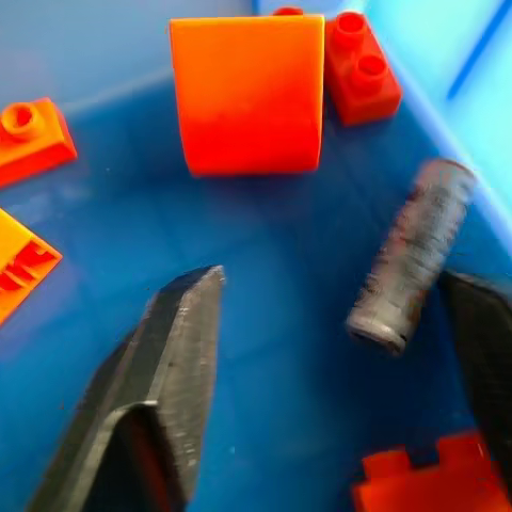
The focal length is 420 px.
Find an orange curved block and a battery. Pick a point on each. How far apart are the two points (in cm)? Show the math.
Orange curved block: pixel (249, 90), depth ≈ 10.0 cm
Battery: pixel (410, 257), depth ≈ 9.4 cm
Difference in the image plane ≈ 5.4 cm
Depth difference = 10.0 - 9.4 = 0.6 cm
Distance = √(difference in the image plane² + depth difference²) = √(5.4² + 0.6²) = 5.4 cm
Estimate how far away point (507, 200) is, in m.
0.111
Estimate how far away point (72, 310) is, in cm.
11.1
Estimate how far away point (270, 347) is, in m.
0.103
